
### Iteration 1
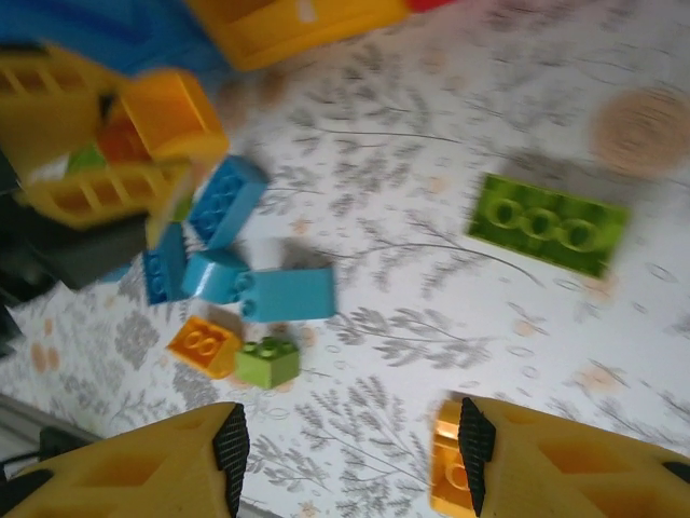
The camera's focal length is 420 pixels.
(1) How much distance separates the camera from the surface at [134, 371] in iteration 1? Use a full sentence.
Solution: The camera sees the surface at [134, 371] in iteration 1 at a depth of 16.1 inches.
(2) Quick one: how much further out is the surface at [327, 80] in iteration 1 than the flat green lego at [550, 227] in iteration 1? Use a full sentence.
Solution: Taking the flat green lego at [550, 227] in iteration 1 as the reference, the surface at [327, 80] in iteration 1 is farther away by 3.2 inches.

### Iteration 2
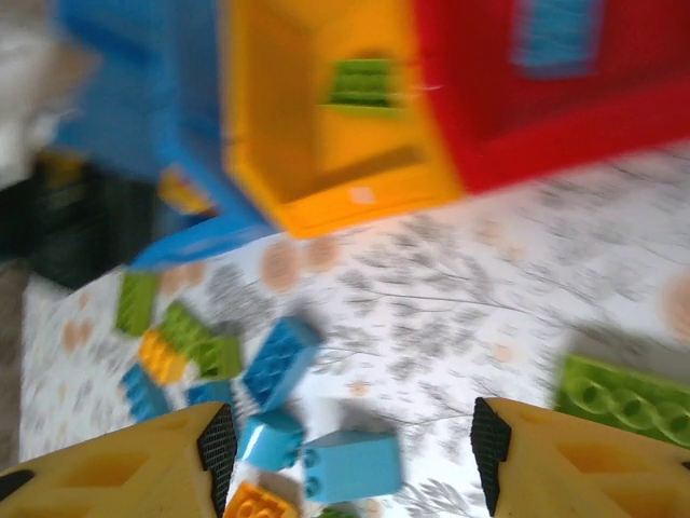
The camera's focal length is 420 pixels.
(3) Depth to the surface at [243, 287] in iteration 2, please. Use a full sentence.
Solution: From the lens, the surface at [243, 287] in iteration 2 is about 13.7 inches away.
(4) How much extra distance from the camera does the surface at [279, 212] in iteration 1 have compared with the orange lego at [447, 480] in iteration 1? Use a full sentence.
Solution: The surface at [279, 212] in iteration 1 is more remote from the camera than the orange lego at [447, 480] in iteration 1 by 2.9 inches.
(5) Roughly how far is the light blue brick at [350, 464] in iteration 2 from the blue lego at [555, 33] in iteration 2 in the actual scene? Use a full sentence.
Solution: The segment joining the light blue brick at [350, 464] in iteration 2 and the blue lego at [555, 33] in iteration 2 has a length of 10.1 inches.
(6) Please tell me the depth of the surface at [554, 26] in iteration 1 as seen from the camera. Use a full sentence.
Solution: From the lens, the surface at [554, 26] in iteration 1 is about 7.8 inches away.
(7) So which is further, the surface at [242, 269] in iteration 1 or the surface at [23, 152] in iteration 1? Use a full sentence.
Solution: Between the surface at [242, 269] in iteration 1 and the surface at [23, 152] in iteration 1, the one lying at greater depth is the surface at [242, 269] in iteration 1.
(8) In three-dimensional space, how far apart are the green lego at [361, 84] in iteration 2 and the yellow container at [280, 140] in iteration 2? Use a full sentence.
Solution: The actual distance between the green lego at [361, 84] in iteration 2 and the yellow container at [280, 140] in iteration 2 is close to 2.5 inches.
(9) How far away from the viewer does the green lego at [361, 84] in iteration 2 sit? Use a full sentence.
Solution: From the lens, the green lego at [361, 84] in iteration 2 is about 10.6 inches away.
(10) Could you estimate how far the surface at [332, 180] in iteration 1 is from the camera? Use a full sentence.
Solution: The distance between the lens and the surface at [332, 180] in iteration 1 is 10.6 inches.
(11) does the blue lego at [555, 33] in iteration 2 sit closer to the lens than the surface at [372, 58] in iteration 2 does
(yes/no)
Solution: Yes
